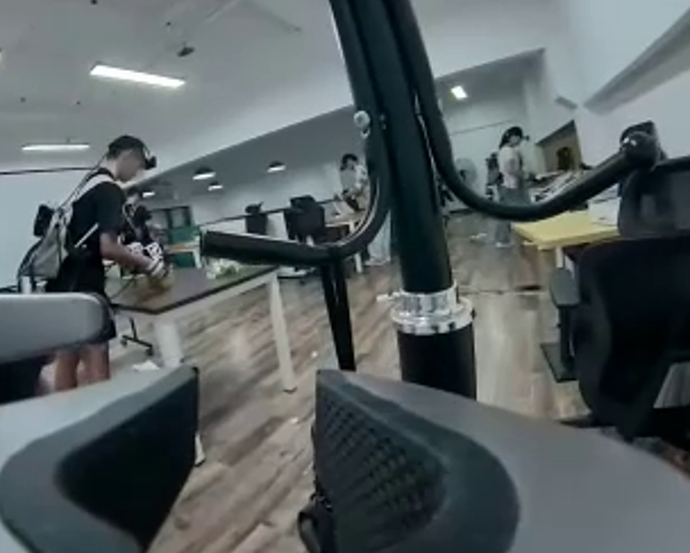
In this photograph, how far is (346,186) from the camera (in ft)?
14.787

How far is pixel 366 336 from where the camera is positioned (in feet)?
8.571

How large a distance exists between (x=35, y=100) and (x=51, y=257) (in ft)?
17.518

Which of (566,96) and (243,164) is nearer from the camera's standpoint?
(566,96)

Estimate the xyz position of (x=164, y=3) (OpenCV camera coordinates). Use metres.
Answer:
(-1.808, -2.895, 2.556)

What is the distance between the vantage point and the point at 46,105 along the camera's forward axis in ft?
12.494

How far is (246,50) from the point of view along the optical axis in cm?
383.3

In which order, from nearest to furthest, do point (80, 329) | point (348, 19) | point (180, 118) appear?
point (80, 329) → point (348, 19) → point (180, 118)

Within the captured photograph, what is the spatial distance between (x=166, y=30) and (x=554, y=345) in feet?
15.796

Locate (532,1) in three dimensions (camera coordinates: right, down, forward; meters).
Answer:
(1.979, -2.496, 2.587)

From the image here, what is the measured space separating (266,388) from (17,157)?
588.8 centimetres

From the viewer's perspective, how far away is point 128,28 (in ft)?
9.032

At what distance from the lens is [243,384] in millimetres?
2080

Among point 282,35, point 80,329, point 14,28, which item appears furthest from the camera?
point 282,35

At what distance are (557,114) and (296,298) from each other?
11.151 ft

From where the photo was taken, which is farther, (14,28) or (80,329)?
(14,28)

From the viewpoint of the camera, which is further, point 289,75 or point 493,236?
point 493,236

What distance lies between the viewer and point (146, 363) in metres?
2.364

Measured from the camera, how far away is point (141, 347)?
2718 millimetres

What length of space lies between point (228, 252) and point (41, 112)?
6.870 m

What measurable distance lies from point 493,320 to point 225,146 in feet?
13.088

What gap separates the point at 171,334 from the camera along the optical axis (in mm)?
1257

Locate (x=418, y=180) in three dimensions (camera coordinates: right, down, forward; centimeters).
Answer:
(4.5, -5.6, 20.1)
